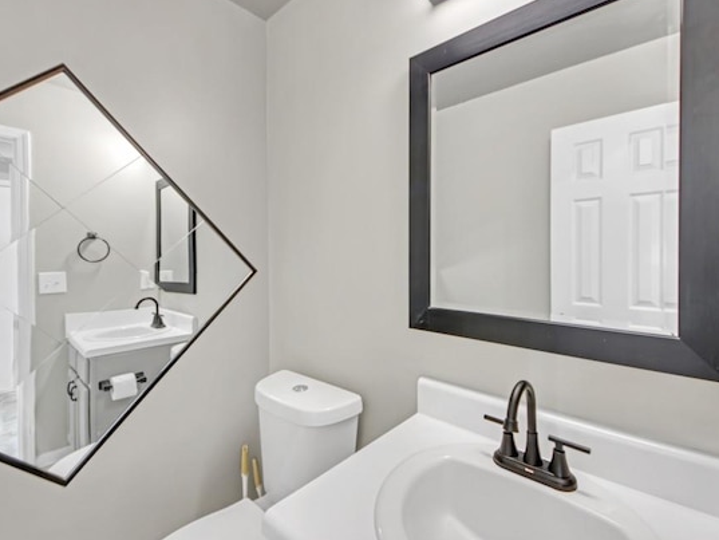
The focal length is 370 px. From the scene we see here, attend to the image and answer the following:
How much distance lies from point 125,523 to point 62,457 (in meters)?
0.32

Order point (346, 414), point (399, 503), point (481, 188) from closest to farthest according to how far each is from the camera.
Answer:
point (399, 503), point (481, 188), point (346, 414)

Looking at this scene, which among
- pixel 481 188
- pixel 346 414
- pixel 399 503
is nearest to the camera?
pixel 399 503

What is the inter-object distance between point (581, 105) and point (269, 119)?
1216mm

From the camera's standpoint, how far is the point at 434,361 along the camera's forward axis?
105cm

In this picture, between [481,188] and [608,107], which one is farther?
[481,188]

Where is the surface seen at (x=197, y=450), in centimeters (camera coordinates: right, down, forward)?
(-61, 69, 144)

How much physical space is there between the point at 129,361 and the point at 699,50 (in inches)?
66.9

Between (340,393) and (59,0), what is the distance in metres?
1.49

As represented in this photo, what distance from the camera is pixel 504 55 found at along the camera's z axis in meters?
0.92

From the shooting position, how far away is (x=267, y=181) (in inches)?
64.2

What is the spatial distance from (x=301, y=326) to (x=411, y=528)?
0.90 meters

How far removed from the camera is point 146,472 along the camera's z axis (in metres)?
1.32

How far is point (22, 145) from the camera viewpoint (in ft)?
3.63

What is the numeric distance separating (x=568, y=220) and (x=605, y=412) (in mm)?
420

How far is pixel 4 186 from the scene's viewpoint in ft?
3.58

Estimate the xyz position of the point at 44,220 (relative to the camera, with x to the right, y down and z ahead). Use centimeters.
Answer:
(-94, -15, 115)

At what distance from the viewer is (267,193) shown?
1631 millimetres

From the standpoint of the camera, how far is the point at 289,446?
1.19 meters

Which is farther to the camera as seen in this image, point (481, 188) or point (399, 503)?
point (481, 188)

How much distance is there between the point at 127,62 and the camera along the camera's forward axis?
4.19 ft

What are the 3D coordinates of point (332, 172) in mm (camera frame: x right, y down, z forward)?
(-93, -349, 1329)

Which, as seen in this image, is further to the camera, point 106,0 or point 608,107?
point 106,0
